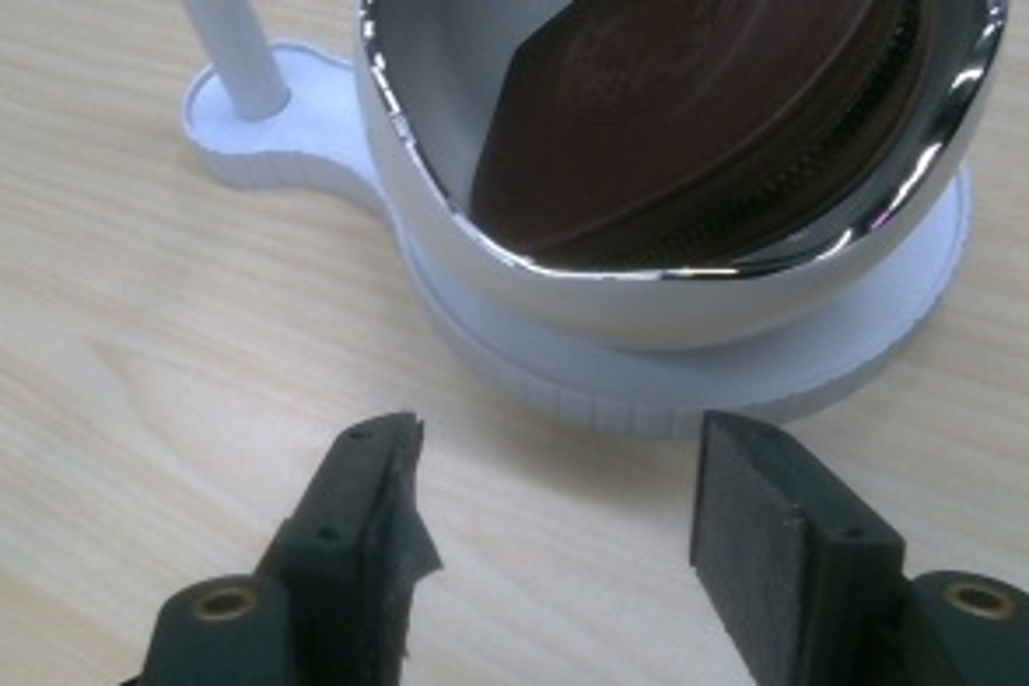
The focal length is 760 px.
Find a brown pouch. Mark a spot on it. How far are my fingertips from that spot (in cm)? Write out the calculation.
Where the fingertips would meet: pixel (549, 464), depth ≈ 11.2 cm
Brown pouch: pixel (698, 113), depth ≈ 14.3 cm
Ahead = object depth − fingertip depth = 14.3 − 11.2 = 3.1 cm
Right of the fingertips ≈ 3.1 cm
Down from the fingertips ≈ -6.4 cm
Distance = √(ahead² + right² + down²) = √(3.1² + 3.1² + (-6.4)²) = 7.8 cm
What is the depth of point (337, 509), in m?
0.079
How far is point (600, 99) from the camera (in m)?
0.163
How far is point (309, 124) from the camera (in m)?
0.257
